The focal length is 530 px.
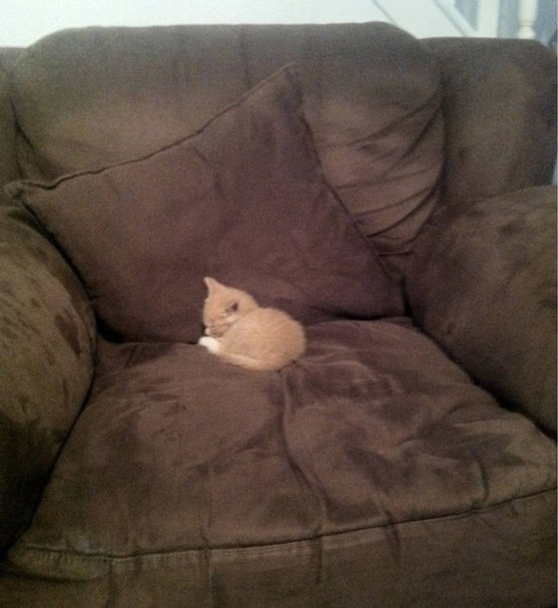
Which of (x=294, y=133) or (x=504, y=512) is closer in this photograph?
(x=504, y=512)

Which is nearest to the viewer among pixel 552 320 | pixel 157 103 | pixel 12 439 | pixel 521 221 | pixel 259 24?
pixel 12 439

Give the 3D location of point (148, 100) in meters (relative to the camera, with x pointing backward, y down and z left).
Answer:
(-1.17, -0.45, 0.29)

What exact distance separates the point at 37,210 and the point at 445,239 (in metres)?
0.84

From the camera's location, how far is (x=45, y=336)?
0.84 metres

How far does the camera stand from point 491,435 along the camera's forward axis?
2.52 ft

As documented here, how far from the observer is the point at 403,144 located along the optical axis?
1237 mm

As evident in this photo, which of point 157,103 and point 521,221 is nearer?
point 521,221

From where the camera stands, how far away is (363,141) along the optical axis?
4.03 ft

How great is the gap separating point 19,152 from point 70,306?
47cm

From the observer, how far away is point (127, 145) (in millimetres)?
1167

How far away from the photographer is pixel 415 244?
1261mm

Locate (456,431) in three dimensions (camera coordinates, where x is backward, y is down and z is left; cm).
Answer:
(-78, 19, -26)

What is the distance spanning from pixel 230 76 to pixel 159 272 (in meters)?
0.49

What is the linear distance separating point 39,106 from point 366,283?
821 millimetres

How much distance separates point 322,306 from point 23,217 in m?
0.65

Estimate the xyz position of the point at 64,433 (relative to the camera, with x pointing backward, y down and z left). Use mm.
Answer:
(-785, 192, 319)

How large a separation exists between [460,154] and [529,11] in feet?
2.15

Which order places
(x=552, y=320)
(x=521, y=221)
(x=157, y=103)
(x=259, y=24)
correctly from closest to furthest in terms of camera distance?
1. (x=552, y=320)
2. (x=521, y=221)
3. (x=157, y=103)
4. (x=259, y=24)

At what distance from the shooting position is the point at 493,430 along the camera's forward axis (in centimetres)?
78

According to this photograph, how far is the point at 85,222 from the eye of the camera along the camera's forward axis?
1.04 meters

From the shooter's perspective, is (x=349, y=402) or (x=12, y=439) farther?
(x=349, y=402)

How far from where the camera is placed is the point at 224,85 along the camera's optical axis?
1200mm
